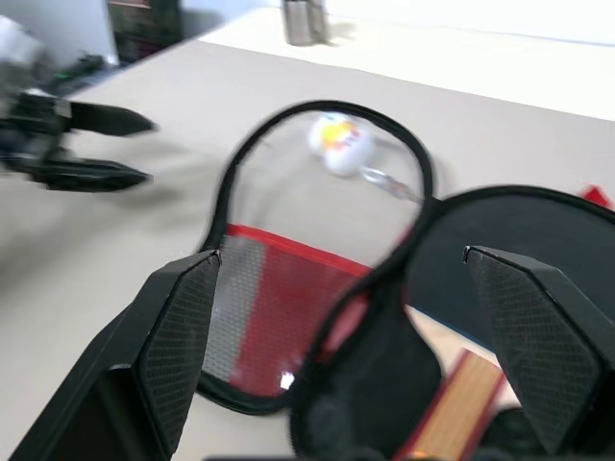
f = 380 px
What distance is the point at (343,124) from the camera at? A rough figure will do.
Roughly 0.34 m

Report the depth value at the point at (91,362). A rough figure will do.
Roughly 0.06 m

Is the point at (81,167) farther from the camera than the point at (124,211), or is it the other way around?
The point at (124,211)

